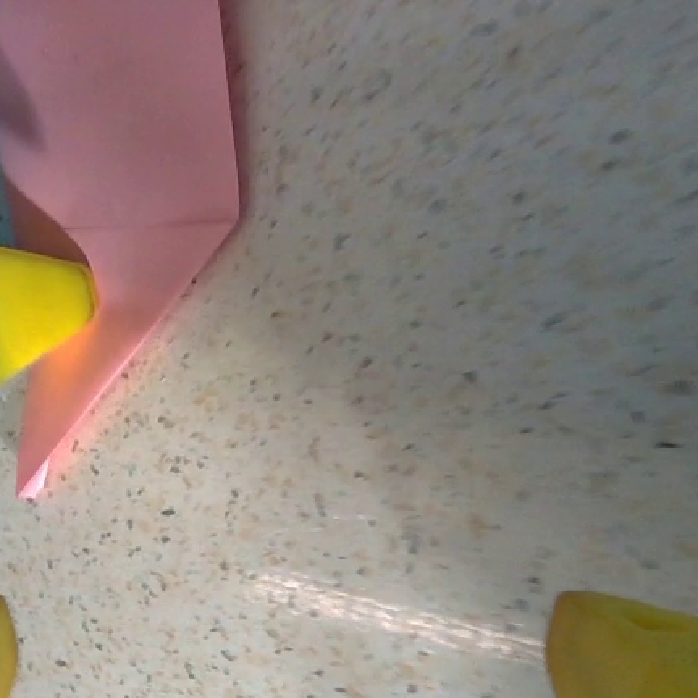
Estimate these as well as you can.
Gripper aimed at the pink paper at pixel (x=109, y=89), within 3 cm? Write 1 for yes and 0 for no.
0
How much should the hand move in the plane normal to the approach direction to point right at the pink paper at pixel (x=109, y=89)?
left: 5.2 cm, up: 7.0 cm
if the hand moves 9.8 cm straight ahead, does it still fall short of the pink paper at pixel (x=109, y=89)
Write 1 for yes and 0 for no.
1
